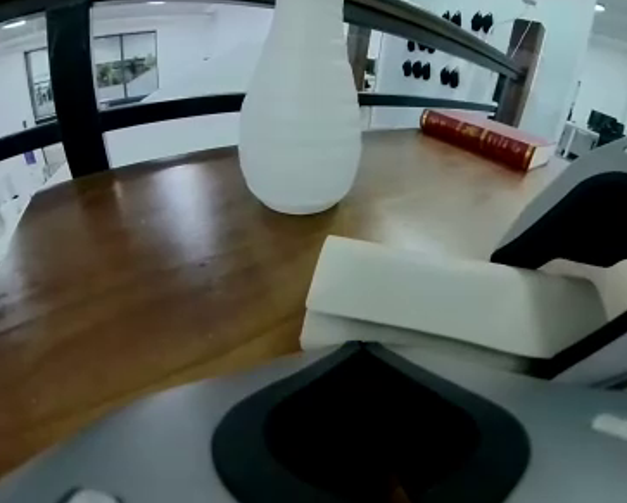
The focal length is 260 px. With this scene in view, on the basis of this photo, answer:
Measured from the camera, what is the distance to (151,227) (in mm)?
198

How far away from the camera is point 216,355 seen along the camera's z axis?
12.3 cm

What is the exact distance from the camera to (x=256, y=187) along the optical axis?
0.194 m

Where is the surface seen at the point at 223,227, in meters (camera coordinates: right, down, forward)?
(-0.070, -0.018, 0.201)

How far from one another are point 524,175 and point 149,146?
634mm

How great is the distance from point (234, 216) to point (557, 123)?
347.6cm

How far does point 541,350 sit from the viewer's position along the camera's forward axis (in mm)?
103

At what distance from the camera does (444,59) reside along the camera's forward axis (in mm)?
2690

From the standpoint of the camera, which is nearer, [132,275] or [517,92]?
[132,275]

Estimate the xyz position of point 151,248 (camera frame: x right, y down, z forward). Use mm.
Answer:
(-118, -1, 180)

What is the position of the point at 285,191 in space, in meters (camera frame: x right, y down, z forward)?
(-0.021, -0.044, 0.190)

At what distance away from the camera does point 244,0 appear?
0.290 meters

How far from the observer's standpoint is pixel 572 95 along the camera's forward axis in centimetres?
163.8

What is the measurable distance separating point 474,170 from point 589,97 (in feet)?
12.728

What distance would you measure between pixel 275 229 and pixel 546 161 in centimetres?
58.5

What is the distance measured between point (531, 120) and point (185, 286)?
3.566m

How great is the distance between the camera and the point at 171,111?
0.350 metres

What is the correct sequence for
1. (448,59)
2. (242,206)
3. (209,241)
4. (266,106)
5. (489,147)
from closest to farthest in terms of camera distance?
1. (266,106)
2. (209,241)
3. (242,206)
4. (489,147)
5. (448,59)

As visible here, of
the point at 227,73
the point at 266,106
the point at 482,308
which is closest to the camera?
the point at 482,308

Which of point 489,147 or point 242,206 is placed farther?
point 489,147

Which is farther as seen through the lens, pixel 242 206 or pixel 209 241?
pixel 242 206

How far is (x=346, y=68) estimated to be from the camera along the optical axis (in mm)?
161

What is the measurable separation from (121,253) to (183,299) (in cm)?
7.3
